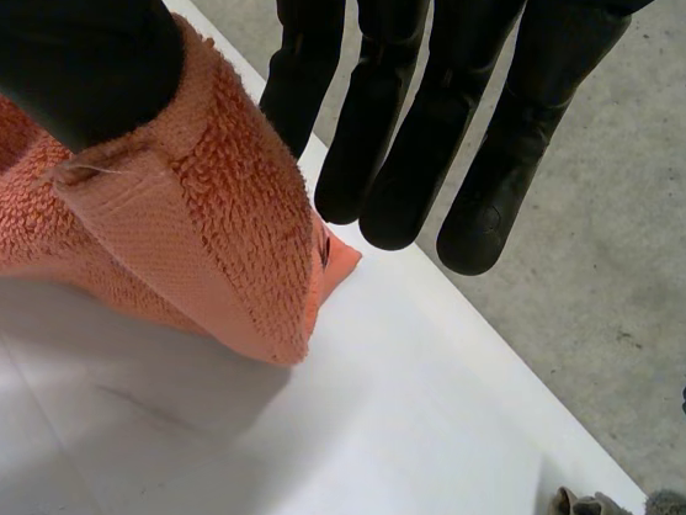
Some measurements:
Query: What distance separates the point at [537, 255] from the camera?
Result: around 602 millimeters
Query: From this vantage point, how far off is the point at [334, 330]?
Result: around 334 millimeters
Query: Please determine how far apart the point at [259, 391] and the point at [291, 375] are.
Result: around 29 millimeters
